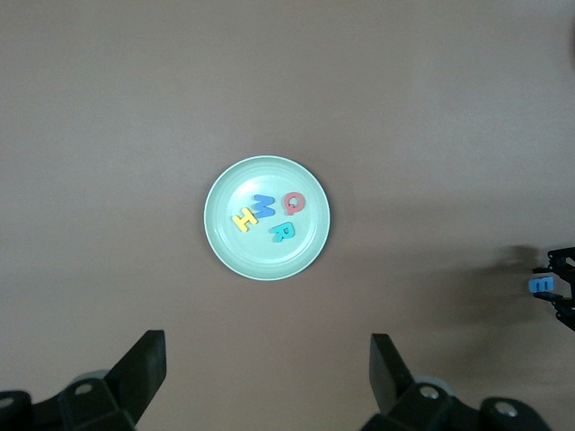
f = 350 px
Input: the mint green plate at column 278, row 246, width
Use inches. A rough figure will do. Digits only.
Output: 8
